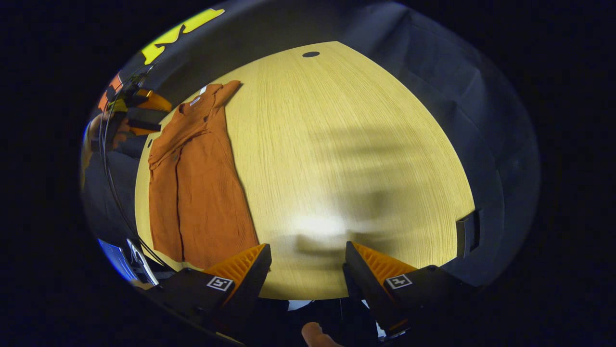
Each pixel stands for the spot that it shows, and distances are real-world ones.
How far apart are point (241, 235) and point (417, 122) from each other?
1.160 ft

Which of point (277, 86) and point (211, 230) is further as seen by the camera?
point (277, 86)

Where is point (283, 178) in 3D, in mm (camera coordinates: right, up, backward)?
(-38, -1, -226)

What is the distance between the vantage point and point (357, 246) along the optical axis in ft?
0.43

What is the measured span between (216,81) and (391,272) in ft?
2.50

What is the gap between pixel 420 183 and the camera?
0.17m

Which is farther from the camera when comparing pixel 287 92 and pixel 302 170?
pixel 287 92

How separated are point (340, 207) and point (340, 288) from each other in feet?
0.44

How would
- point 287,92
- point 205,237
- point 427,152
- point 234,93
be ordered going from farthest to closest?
point 234,93, point 287,92, point 205,237, point 427,152

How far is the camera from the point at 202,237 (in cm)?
22.0

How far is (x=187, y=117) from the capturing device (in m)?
0.36

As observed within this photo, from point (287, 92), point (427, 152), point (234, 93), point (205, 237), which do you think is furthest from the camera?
point (234, 93)

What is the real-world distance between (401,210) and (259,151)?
9.50 inches

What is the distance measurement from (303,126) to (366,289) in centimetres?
25.6

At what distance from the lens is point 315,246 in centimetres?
18.6

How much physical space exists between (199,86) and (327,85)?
600mm

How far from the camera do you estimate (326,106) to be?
0.25 meters

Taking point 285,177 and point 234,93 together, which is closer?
point 285,177

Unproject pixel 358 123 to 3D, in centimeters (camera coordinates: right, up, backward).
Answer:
(7.8, 9.6, -22.3)

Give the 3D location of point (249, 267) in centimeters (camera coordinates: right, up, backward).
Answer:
(-4.5, -7.7, -9.1)

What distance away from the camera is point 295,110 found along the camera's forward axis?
26.2 cm

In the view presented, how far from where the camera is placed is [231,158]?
25.7 centimetres

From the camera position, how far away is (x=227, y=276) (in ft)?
0.24
